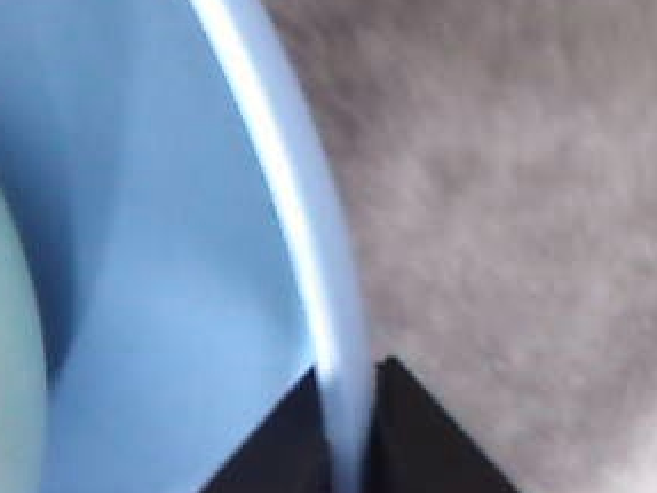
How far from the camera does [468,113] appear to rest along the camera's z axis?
6.13 inches

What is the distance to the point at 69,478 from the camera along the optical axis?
0.523 feet

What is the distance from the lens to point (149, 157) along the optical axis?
135 millimetres

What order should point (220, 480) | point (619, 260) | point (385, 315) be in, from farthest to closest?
point (385, 315) → point (619, 260) → point (220, 480)

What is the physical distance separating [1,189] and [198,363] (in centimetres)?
4.1

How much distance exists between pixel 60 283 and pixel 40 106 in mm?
26

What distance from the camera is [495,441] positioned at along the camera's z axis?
167 millimetres

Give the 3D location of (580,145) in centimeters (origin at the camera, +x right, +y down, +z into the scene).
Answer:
(3.7, -1.5, 14.9)

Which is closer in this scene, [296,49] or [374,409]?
[374,409]

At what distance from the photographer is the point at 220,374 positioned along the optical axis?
139 mm

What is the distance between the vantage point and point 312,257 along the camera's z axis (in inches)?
3.96

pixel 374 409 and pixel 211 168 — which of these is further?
pixel 211 168

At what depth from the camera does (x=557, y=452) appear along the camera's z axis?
0.532ft

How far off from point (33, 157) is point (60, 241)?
13mm

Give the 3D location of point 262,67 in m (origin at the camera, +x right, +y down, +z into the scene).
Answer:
(-0.006, -0.017, 0.098)

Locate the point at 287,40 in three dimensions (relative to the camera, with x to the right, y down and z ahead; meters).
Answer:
(-0.007, -0.034, 0.169)

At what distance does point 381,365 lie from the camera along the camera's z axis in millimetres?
120

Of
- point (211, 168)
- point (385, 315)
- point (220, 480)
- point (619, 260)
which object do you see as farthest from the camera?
point (385, 315)

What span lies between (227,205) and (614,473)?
2.93 inches

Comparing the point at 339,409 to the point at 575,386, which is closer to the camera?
the point at 339,409

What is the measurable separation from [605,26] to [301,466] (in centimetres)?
8.2

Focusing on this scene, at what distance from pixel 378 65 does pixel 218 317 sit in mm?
51

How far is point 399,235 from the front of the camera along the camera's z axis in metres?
0.17
